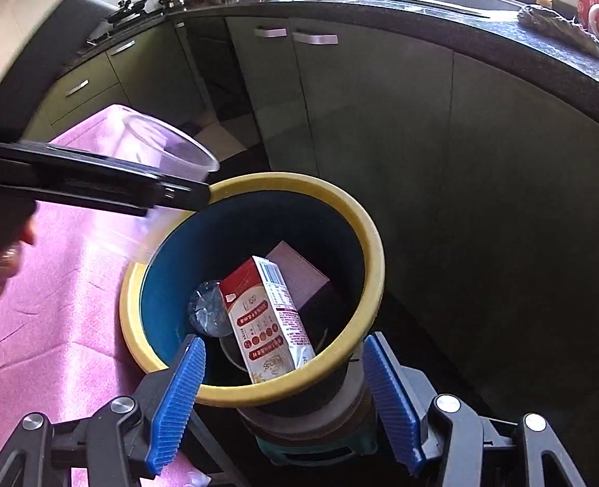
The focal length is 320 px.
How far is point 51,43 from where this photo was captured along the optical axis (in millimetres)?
86

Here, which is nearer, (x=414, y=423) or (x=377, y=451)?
(x=414, y=423)

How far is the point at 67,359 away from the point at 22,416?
6.6cm

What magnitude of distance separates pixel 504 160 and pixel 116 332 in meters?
0.451

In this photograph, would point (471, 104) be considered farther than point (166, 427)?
Yes

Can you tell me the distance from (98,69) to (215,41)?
87.6 cm

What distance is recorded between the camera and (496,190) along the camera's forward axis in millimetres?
360

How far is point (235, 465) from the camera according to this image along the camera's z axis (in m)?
0.669

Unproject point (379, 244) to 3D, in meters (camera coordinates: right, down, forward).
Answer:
(0.063, 0.000, 0.250)

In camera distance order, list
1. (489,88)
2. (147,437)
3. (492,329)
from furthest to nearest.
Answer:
1. (492,329)
2. (489,88)
3. (147,437)

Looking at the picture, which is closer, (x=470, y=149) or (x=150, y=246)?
(x=150, y=246)

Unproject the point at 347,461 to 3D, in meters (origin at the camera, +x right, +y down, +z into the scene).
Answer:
(0.126, 0.522, 0.644)

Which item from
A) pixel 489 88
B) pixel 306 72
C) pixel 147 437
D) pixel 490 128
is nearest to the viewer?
pixel 147 437

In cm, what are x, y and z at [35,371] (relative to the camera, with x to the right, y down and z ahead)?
(-19.8, 9.4, 16.8)

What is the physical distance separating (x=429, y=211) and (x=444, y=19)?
1.061 feet

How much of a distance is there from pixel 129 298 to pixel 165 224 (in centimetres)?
9.0

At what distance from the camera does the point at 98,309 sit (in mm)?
225

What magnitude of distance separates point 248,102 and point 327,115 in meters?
0.519

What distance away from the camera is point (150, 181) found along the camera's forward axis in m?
0.133

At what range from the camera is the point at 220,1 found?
0.845 metres

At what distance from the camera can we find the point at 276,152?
1.112 m

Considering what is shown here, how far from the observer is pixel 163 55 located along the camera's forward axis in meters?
1.467

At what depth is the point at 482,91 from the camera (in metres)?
0.299
